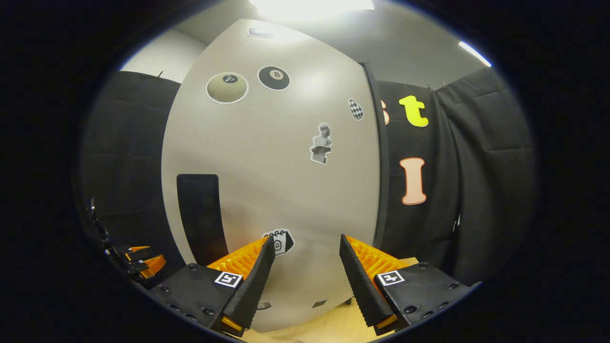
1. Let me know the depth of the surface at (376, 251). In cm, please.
roughly 9.9 centimetres
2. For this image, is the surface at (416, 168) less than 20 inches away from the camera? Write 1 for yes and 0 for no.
0
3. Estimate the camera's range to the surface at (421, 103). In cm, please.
roughly 68.3 centimetres
